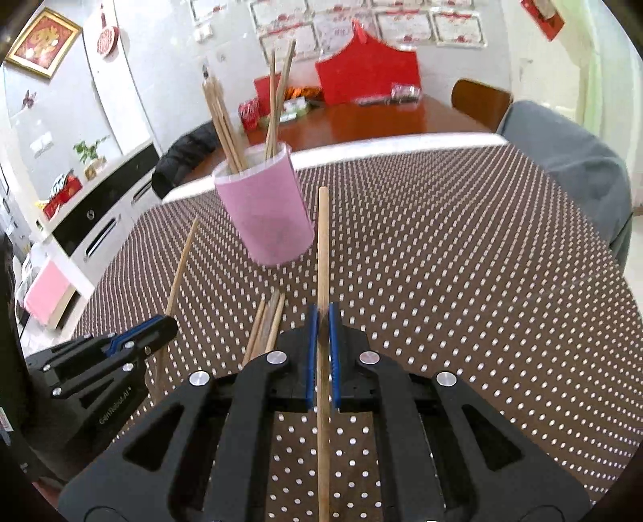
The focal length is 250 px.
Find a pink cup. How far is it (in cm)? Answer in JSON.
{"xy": [262, 198], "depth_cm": 21.1}
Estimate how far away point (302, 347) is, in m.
0.08
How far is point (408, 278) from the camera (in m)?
0.21
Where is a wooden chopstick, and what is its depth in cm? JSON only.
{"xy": [262, 305], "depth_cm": 22.1}
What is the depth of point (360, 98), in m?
0.86
